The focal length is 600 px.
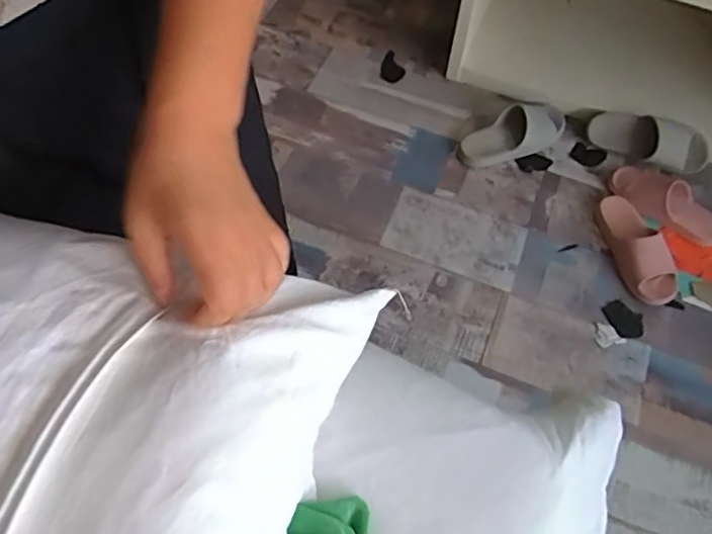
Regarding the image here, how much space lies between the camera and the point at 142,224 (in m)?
0.378

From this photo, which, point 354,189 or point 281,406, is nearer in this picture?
point 281,406

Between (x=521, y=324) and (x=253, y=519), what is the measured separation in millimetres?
847

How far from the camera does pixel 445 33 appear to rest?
1.410 meters

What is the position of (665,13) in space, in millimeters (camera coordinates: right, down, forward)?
(719, -588, 1398)

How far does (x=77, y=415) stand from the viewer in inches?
13.73

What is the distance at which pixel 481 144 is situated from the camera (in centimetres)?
129.1

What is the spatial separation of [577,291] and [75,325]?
3.249ft

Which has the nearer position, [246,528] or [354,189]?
[246,528]

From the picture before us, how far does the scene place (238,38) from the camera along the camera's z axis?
0.363m

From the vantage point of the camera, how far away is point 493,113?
1341 millimetres

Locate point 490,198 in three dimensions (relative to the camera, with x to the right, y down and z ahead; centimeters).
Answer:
(28.0, -14.3, 125.7)

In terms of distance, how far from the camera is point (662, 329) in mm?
1131

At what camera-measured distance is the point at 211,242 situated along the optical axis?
368 millimetres

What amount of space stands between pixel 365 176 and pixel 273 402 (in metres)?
0.919

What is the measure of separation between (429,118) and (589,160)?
1.180 ft

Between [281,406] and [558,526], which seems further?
[558,526]

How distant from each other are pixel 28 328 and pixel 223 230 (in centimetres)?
13.0

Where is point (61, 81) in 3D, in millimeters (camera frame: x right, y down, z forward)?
(-226, -142, 461)

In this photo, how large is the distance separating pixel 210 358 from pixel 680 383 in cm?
97.7

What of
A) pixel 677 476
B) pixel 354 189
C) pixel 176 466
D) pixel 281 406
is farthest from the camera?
pixel 354 189

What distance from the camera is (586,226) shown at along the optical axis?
121.9 centimetres

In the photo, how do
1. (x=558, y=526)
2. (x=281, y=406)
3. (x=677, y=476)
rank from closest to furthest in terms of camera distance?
1. (x=281, y=406)
2. (x=558, y=526)
3. (x=677, y=476)
